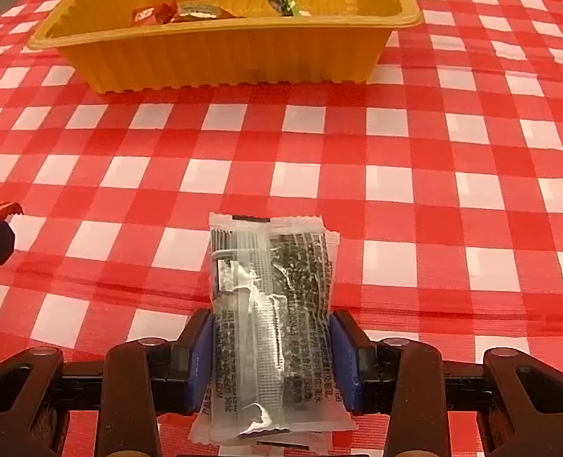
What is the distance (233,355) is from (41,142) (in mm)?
282

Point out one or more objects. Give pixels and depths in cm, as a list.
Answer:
- orange tray [227, 55]: 32.4 cm

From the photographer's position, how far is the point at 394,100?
1.091 feet

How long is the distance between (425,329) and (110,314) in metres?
0.157

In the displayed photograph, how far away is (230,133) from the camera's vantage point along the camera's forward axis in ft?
1.062

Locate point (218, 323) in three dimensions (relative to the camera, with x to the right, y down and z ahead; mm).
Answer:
(-18, 27, 136)

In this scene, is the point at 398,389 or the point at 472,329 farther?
the point at 472,329

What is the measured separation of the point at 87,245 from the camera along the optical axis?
0.892 feet

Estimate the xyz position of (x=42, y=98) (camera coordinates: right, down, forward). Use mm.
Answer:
(-203, -108, 375)

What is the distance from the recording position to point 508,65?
354mm

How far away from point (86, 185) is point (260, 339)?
0.217 m

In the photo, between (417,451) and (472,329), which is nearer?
(417,451)

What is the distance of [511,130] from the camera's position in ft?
1.012

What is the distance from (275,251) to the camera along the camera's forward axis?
0.152 m

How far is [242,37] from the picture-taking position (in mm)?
308

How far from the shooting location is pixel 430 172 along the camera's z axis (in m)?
0.289

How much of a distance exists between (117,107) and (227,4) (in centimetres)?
17.4

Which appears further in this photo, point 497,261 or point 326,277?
point 497,261
